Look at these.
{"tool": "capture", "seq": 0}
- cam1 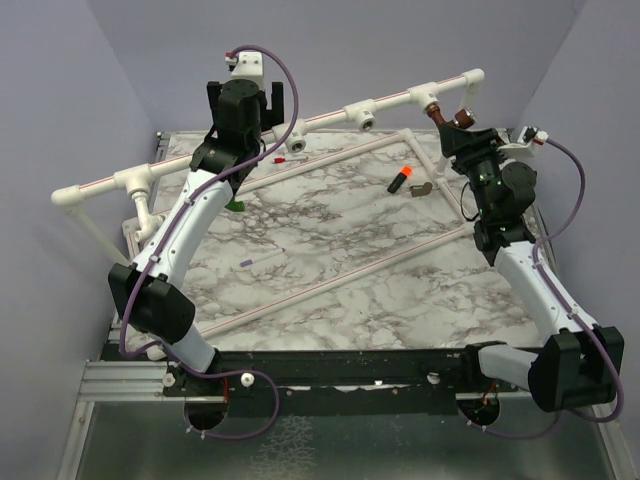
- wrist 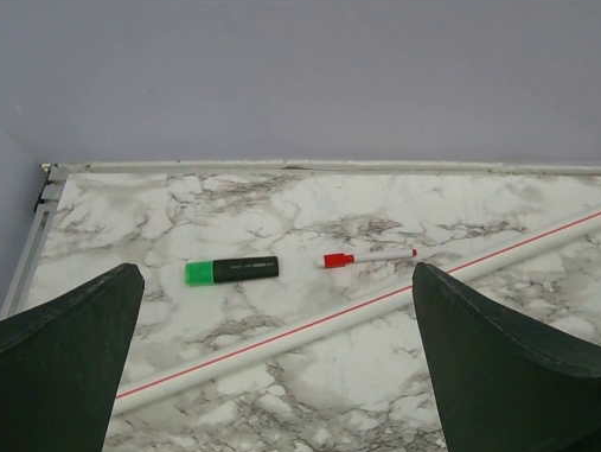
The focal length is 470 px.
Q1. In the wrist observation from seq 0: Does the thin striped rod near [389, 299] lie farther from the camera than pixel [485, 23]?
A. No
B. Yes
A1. B

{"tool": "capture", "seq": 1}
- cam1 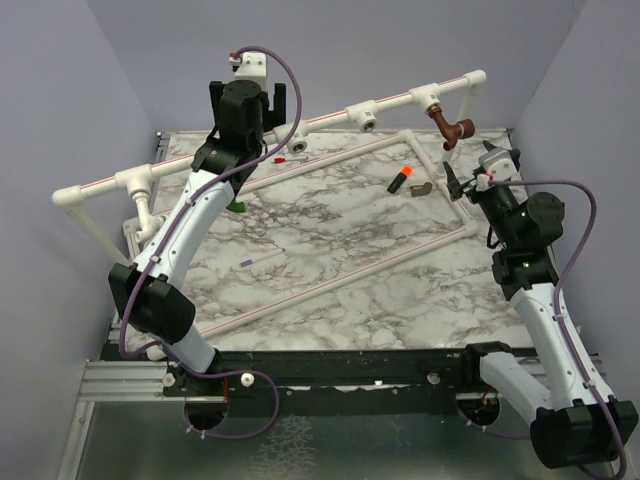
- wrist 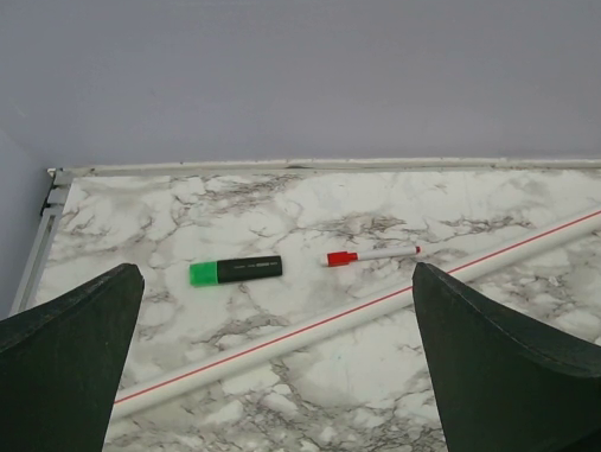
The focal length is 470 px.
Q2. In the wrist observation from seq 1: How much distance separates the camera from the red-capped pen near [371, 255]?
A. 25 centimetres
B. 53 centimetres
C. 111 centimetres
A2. B

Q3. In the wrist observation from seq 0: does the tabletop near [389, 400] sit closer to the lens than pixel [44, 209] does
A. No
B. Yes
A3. B

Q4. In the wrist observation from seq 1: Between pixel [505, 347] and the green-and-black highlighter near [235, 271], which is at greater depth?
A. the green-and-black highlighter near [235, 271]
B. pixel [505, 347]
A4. A

